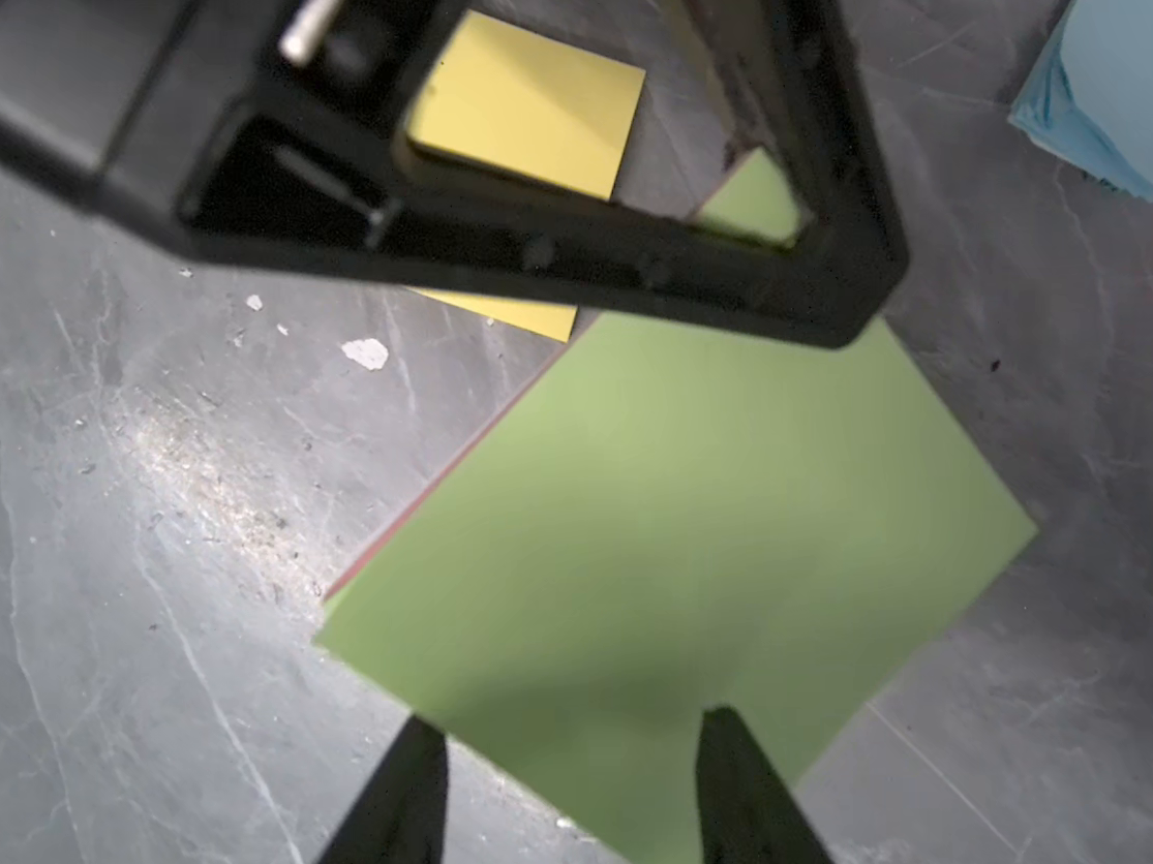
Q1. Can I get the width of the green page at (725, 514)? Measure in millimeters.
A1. My estimate is 74 mm.

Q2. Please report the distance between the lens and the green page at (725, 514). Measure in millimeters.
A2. Maybe 91 mm.

